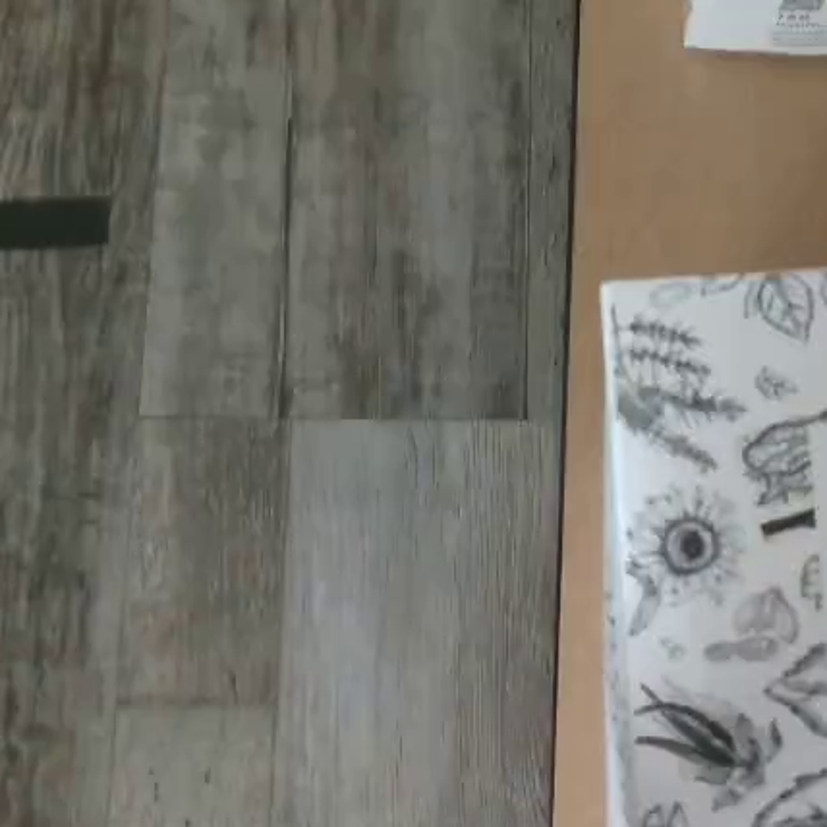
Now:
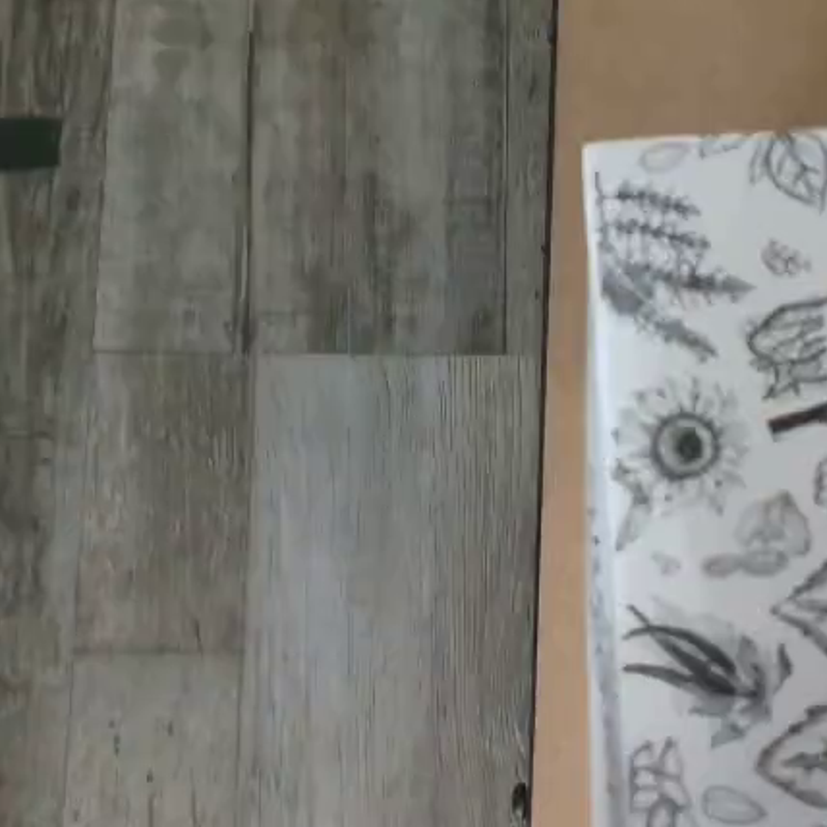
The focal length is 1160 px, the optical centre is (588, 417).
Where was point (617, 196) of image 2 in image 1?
[630, 327]
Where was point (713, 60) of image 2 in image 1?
[722, 151]
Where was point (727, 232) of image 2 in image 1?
[725, 360]
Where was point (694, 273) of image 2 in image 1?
[697, 395]
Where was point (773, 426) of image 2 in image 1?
[765, 529]
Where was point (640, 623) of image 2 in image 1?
[651, 700]
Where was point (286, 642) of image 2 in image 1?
[318, 694]
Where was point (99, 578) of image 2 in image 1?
[142, 633]
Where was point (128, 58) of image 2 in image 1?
[174, 142]
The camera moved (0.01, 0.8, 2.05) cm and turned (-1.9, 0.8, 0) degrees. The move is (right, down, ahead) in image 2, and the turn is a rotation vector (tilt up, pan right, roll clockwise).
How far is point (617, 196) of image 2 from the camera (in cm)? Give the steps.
Match in image 1: (630, 327)
Lens distortion: small
Corrected for the turn = (630, 327) rotated by (1.9, -0.8, 0) degrees = (614, 288)
Disparity in y = 288 - 196 = 92 px
Pixels from centre = 288 - 417 = -129 px
Depth = (focal length * move down - pixels from centre * move ahead) / disparity = (1160 * 0.8 - (-129) * 2.05) / 92 = (928 - (-264.45)) / 92 = 1192.45 / 92 = 13.0 cm
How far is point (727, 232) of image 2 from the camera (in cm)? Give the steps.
Match in image 1: (725, 360)
Lens distortion: small
Corrected for the turn = (725, 360) rotated by (1.9, -0.8, 0) degrees = (709, 321)
Disparity in y = 321 - 232 = 89 px
Pixels from centre = 321 - 417 = -96 px
Depth = (focal length * move down - pixels from centre * move ahead) / disparity = (1160 * 0.8 - (-96) * 2.05) / 89 = (928 - (-196.8)) / 89 = 1124.8 / 89 = 12.6 cm
